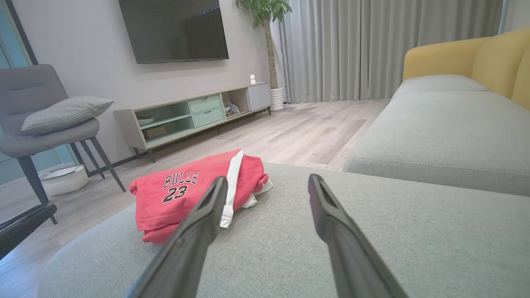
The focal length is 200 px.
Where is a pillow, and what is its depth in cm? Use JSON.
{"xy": [62, 114], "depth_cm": 110.4}
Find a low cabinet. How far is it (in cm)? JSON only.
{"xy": [195, 116], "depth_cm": 213.5}
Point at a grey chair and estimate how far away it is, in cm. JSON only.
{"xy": [62, 135], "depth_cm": 113.1}
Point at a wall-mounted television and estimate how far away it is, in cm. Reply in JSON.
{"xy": [174, 28], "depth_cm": 206.2}
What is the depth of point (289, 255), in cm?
24.2
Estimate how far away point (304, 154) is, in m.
1.527
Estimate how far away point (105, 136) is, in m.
1.832
